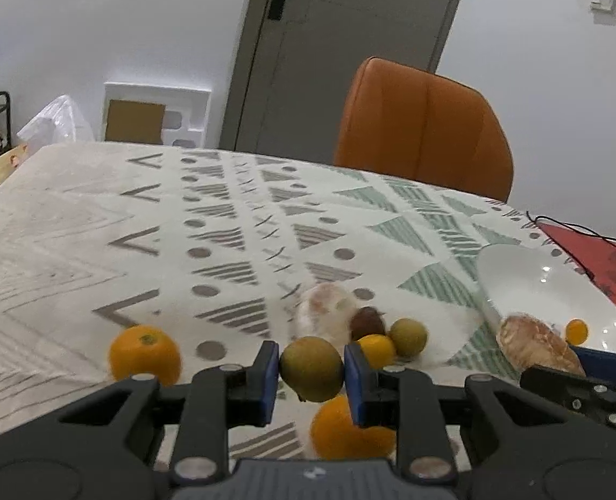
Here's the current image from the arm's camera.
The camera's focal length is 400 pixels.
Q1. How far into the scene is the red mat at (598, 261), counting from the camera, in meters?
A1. roughly 0.573 meters

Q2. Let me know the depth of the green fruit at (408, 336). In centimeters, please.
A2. roughly 26.5 centimeters

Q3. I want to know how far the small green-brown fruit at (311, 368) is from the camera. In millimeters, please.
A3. roughly 127 millimeters

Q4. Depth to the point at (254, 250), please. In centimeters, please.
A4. roughly 32.8 centimeters

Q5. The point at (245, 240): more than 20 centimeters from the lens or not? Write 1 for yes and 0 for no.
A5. 1

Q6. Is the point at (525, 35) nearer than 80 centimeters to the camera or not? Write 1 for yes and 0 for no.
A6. 0

